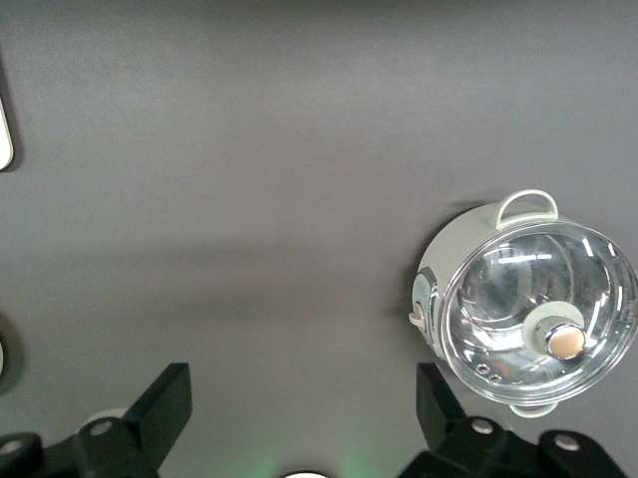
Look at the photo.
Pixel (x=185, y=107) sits 53cm from the camera.
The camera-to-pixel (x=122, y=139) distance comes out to 54cm.
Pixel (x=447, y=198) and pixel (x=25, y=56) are 61cm apart.
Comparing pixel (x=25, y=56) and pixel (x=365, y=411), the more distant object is pixel (x=365, y=411).
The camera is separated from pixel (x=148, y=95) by 52cm.
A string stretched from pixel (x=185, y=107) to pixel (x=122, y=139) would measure 10cm.
